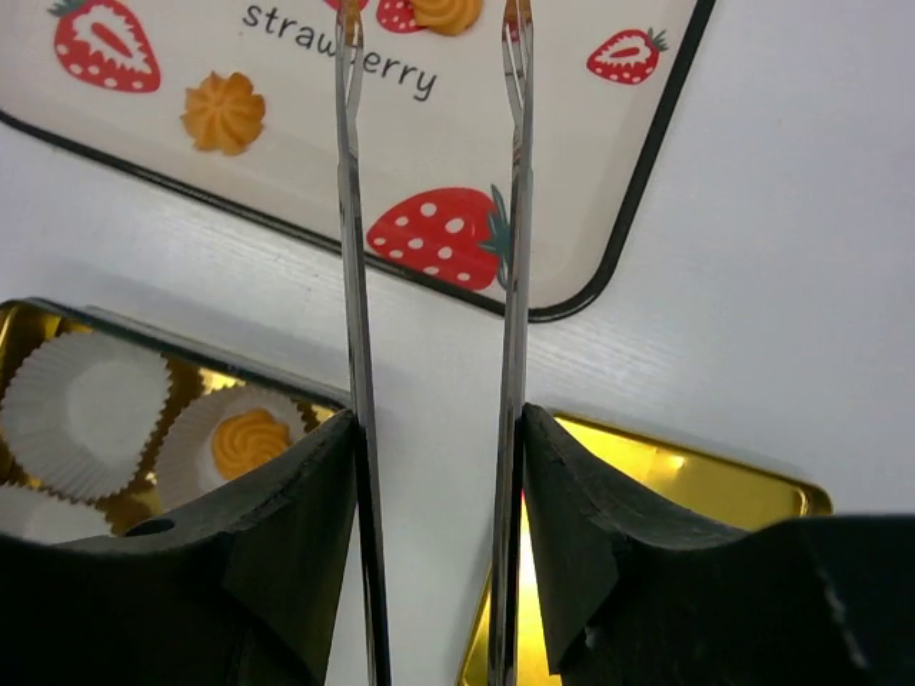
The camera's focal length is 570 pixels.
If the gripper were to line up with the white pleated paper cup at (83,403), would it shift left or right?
left
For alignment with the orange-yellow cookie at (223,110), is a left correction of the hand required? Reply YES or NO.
YES
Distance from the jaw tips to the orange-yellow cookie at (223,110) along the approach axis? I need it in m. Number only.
0.207
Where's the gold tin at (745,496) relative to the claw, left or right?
right
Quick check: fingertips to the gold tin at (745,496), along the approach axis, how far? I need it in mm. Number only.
56
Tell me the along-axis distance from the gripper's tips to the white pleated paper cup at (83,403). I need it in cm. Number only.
8.5
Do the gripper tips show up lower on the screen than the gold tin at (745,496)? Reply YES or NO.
NO
